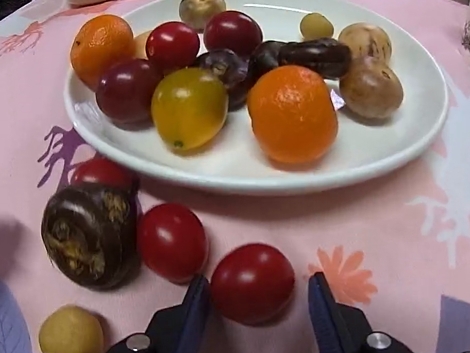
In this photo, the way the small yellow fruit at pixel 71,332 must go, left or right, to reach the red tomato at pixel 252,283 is right.
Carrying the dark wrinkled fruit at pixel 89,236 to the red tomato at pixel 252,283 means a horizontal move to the right in the frame.
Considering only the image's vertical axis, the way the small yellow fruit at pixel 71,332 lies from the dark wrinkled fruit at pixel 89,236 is down.
